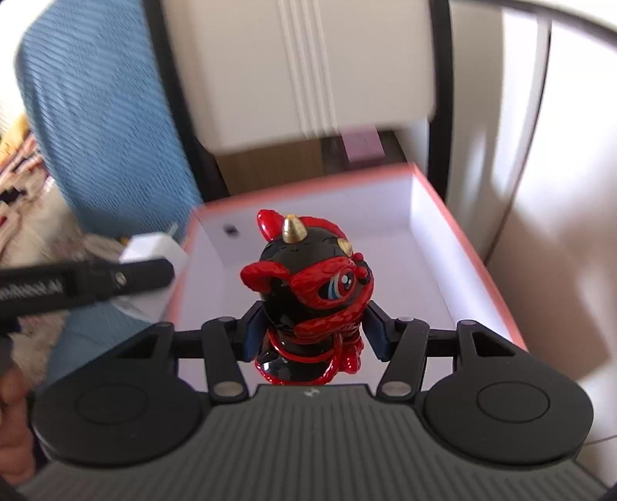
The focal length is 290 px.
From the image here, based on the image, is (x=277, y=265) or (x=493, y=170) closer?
(x=277, y=265)

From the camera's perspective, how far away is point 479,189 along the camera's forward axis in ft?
1.411

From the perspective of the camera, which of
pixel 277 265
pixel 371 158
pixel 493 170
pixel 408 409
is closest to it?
pixel 408 409

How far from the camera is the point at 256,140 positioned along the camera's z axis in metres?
0.296

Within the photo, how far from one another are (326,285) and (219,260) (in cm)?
33.1

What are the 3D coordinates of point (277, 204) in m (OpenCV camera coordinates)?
(-0.047, -0.046, 0.356)

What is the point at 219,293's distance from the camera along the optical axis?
0.366 m

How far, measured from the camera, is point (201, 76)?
240 millimetres

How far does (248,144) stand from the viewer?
301 millimetres

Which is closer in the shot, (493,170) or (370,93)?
(370,93)

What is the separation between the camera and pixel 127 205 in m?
0.381

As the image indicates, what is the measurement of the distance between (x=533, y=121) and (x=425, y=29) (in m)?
0.194

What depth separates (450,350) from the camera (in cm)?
8.0

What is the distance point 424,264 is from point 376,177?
0.446 feet

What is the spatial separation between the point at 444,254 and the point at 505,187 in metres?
0.175

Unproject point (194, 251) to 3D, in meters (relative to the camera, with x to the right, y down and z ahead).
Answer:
(-0.143, 0.012, 0.319)

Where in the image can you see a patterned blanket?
[12,162]

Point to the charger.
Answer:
(152, 247)

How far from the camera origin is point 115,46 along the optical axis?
0.207 metres
